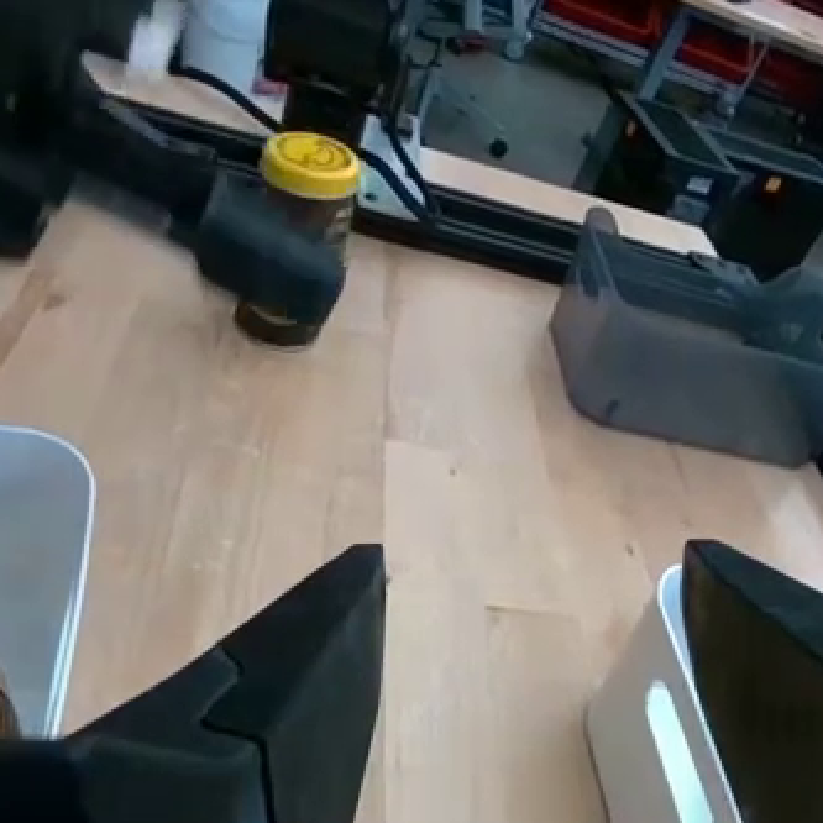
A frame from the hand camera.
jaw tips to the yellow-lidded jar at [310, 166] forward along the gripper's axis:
31 centimetres
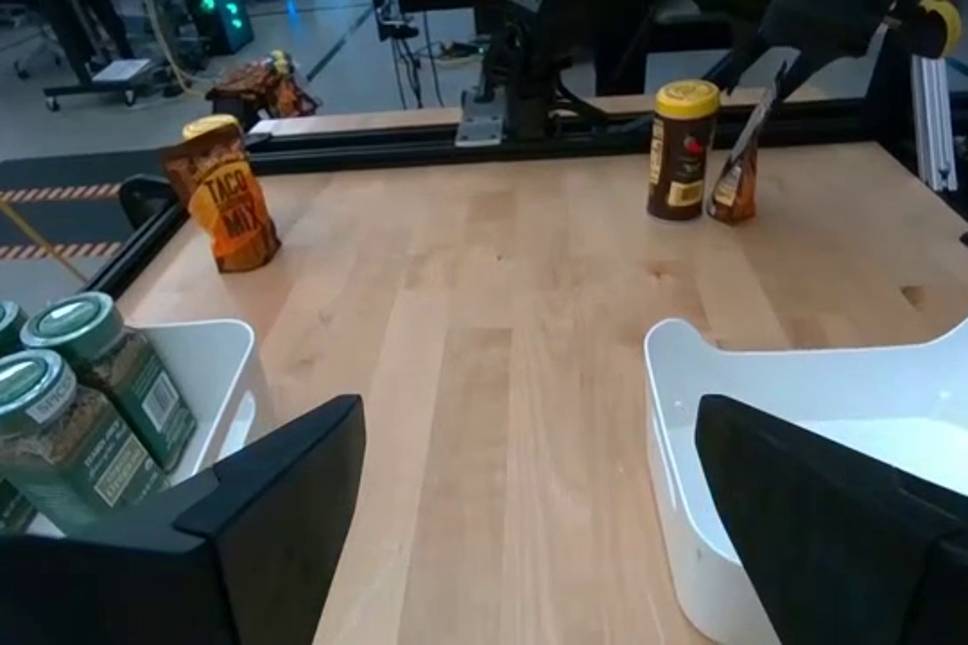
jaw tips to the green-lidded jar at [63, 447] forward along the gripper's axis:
14 centimetres
